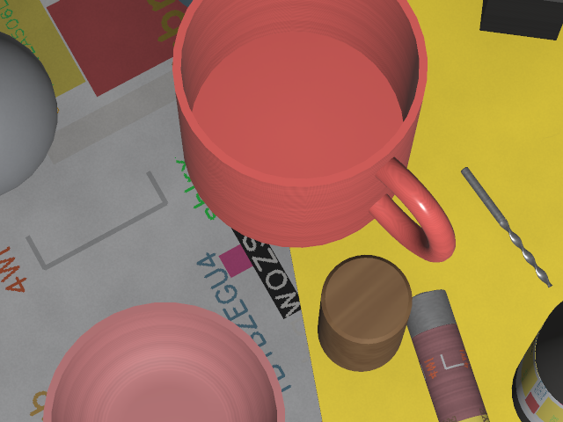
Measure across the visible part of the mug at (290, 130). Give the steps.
True size ~ 8.5 cm
Opposite edges: (180, 130), (415, 130)
Apparent size = 415 - 180 = 235 px
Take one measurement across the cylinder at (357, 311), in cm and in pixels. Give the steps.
True size ~ 3.2 cm
Opposite edges: (320, 302), (406, 324)
Apparent size = sqrt((406 - 320)**2 + (324 - 302)**2) = 89 px
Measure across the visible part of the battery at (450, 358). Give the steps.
True size ~ 1.8 cm
Opposite edges: (422, 368), (467, 353)
Apparent size = sqrt((467 - 422)**2 + (368 - 353)**2) = 47 px
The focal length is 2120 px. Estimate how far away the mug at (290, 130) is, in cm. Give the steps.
Depth = focal length * true size / apparent size = 2120 * 8.5 / 235 = 76.7 cm
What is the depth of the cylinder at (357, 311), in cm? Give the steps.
Depth = focal length * true size / apparent size = 2120 * 3.2 / 89 = 76.2 cm
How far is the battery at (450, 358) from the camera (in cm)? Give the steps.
Depth = focal length * true size / apparent size = 2120 * 1.8 / 47 = 81.2 cm
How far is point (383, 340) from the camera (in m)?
0.760
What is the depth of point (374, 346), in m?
0.766
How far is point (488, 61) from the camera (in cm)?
84.6
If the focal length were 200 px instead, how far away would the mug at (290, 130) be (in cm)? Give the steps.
Depth = focal length * true size / apparent size = 200 * 8.5 / 235 = 7.2 cm
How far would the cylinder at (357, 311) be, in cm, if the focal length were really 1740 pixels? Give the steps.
Depth = focal length * true size / apparent size = 1740 * 3.2 / 89 = 62.6 cm
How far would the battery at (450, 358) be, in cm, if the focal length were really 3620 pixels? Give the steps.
Depth = focal length * true size / apparent size = 3620 * 1.8 / 47 = 138.6 cm
